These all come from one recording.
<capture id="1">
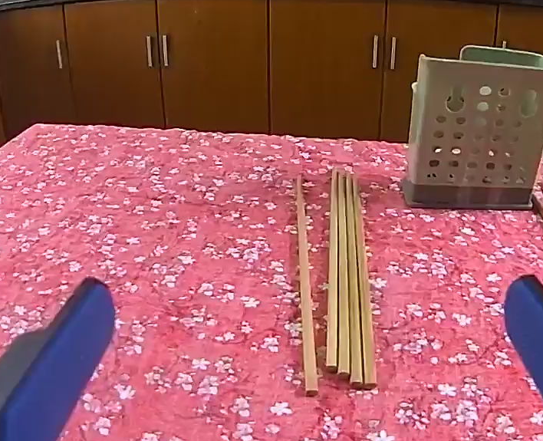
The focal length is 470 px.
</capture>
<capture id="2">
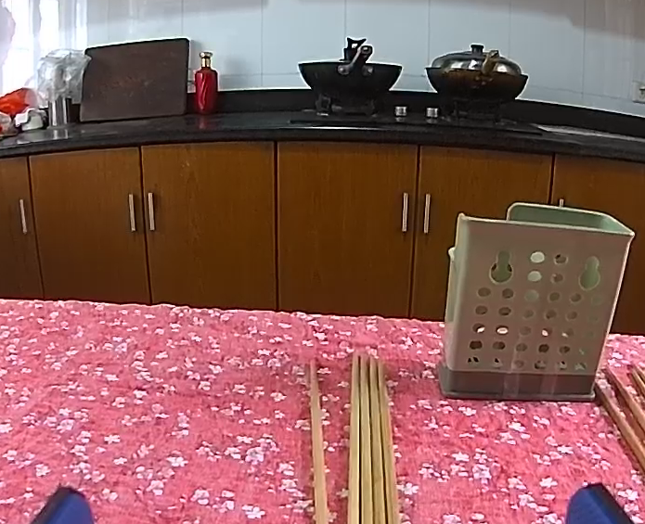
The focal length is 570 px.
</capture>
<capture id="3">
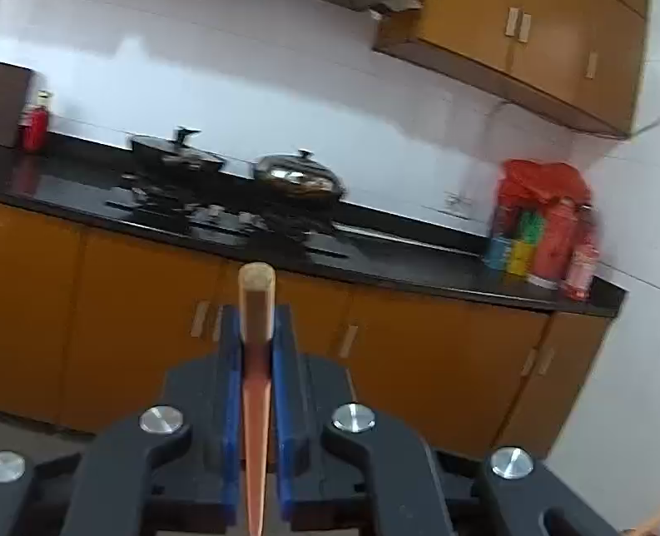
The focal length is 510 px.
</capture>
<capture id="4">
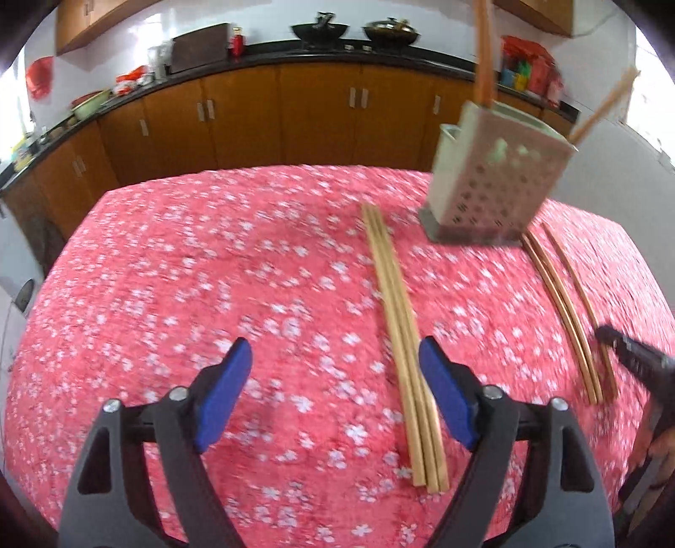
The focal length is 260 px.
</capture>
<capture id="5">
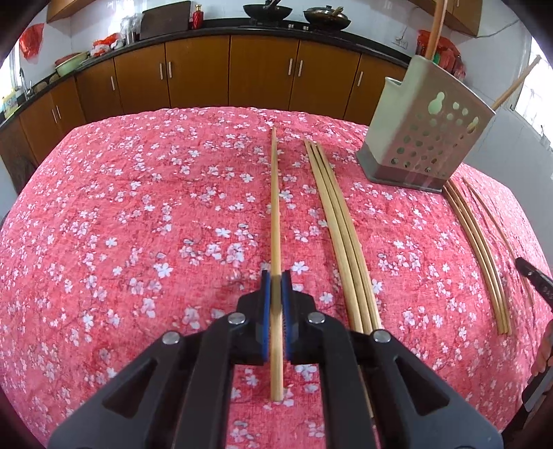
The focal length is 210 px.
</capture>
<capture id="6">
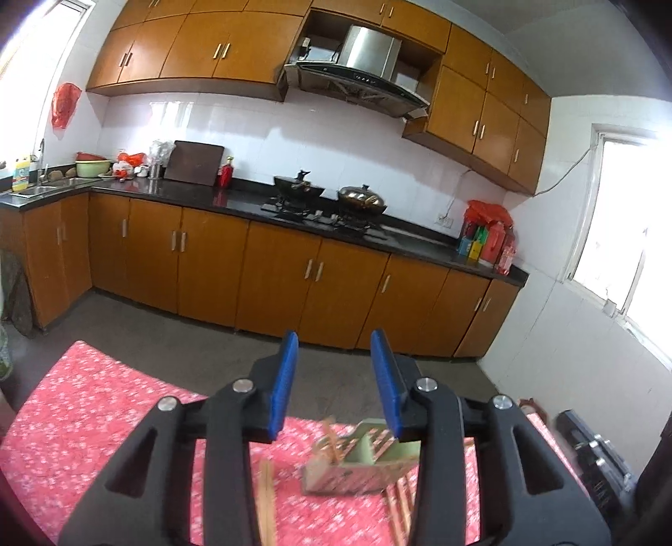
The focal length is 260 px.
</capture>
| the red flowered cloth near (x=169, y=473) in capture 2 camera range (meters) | 0.33 |
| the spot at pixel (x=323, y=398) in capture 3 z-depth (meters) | 0.09 |
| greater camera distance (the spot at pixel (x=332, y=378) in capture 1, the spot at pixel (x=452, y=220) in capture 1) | spot at pixel (x=452, y=220) in capture 1 |
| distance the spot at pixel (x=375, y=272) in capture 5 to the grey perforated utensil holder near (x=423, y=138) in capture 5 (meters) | 0.14 |
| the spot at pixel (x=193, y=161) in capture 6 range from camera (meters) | 1.49 |
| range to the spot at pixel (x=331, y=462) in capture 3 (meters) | 0.08 |
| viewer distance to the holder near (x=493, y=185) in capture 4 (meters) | 0.19 |
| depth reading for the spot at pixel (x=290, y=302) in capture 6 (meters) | 1.43 |
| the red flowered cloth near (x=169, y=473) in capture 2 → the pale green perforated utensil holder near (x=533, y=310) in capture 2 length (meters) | 0.28 |
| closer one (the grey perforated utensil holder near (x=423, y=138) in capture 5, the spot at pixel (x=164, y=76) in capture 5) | grey perforated utensil holder near (x=423, y=138) in capture 5 |
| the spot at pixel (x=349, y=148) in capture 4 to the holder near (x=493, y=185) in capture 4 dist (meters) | 1.24 |
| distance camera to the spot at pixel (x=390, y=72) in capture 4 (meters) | 0.94 |
